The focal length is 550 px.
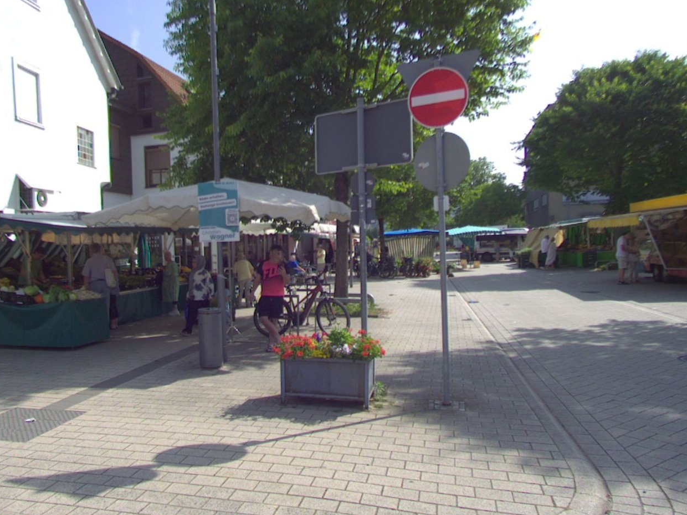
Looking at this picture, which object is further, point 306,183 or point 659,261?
point 659,261

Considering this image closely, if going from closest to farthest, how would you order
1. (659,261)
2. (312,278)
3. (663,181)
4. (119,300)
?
(312,278)
(119,300)
(659,261)
(663,181)

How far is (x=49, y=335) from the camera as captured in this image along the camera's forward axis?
8.55m

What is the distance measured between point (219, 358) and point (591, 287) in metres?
15.7

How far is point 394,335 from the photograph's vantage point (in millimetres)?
10328

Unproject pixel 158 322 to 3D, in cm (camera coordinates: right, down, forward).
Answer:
(-432, 147, 1245)

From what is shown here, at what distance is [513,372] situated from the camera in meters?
7.23

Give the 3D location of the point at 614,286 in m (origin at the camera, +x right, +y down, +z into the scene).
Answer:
(8.95, 0.95, 19.61)

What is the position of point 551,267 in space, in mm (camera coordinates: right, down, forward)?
(11001, 557, 31109)

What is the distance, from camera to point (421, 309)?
14.6 meters

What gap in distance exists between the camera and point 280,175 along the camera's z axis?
43.2 ft

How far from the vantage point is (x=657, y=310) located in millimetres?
13277

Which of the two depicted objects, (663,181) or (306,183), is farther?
(663,181)

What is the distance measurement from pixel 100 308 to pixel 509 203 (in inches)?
2551

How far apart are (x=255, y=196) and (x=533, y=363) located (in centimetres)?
452

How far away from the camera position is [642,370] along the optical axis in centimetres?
728

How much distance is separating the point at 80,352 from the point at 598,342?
8421 mm

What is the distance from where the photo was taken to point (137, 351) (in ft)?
28.4

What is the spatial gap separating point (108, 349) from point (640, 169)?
26.7 m

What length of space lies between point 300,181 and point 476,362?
22.1 ft

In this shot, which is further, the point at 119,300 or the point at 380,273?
the point at 380,273

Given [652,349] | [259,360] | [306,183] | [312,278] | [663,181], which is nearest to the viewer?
[259,360]

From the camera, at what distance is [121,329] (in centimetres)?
1116
